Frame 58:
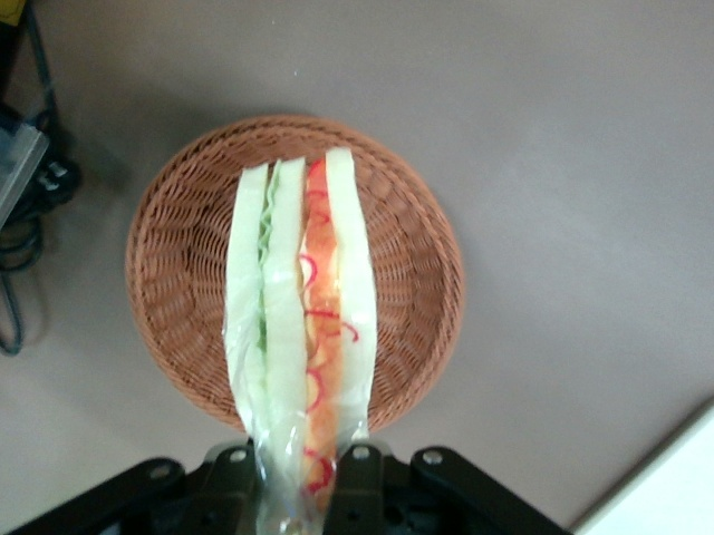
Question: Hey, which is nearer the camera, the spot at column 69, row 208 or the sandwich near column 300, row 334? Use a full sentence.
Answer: Comparing the spot at column 69, row 208 and the sandwich near column 300, row 334, the smaller distance from the camera belongs to the sandwich near column 300, row 334.

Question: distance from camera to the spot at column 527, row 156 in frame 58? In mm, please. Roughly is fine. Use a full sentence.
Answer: The spot at column 527, row 156 in frame 58 appears at a camera distance of 369 mm.

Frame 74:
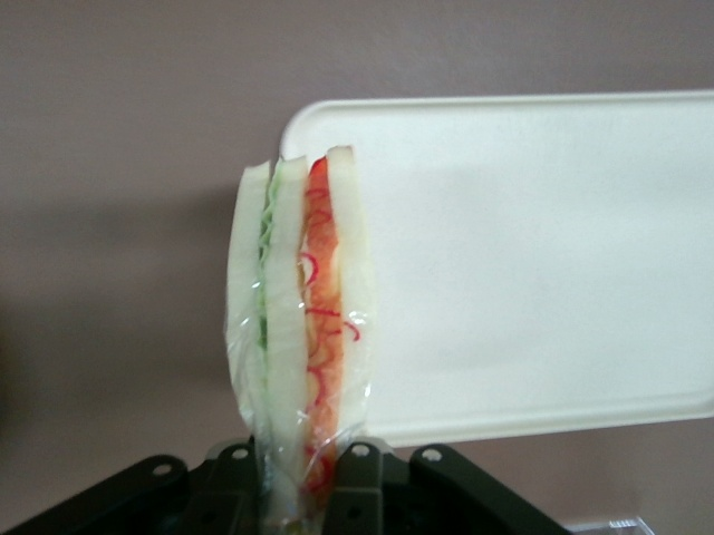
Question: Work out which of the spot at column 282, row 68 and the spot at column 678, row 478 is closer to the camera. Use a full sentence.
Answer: Depth-wise, of the spot at column 282, row 68 and the spot at column 678, row 478, the nearer is the spot at column 282, row 68.

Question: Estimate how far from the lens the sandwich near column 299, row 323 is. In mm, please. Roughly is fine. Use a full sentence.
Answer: The z-distance from the camera to the sandwich near column 299, row 323 is 136 mm.

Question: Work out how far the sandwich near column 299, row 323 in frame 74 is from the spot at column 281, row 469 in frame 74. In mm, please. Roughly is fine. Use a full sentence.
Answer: The estimated distance from the spot at column 281, row 469 in frame 74 to the sandwich near column 299, row 323 in frame 74 is 43 mm.

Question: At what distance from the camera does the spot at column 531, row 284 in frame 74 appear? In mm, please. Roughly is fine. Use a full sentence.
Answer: From where the picture was taken, the spot at column 531, row 284 in frame 74 is about 338 mm away.

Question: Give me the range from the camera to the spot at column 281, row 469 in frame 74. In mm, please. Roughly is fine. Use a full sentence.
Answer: The scene depth at the spot at column 281, row 469 in frame 74 is 127 mm.

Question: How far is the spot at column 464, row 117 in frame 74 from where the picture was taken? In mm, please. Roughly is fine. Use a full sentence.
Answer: The range from the camera to the spot at column 464, row 117 in frame 74 is 298 mm.

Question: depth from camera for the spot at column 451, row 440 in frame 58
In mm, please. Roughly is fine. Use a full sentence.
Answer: The distance between the lens and the spot at column 451, row 440 in frame 58 is 453 mm.

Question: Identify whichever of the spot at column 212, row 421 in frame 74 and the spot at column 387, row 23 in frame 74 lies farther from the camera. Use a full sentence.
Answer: Of the spot at column 212, row 421 in frame 74 and the spot at column 387, row 23 in frame 74, the one farther from the camera is the spot at column 212, row 421 in frame 74.

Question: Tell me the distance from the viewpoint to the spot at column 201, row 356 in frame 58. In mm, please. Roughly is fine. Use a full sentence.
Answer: The spot at column 201, row 356 in frame 58 sits 420 mm from the camera.

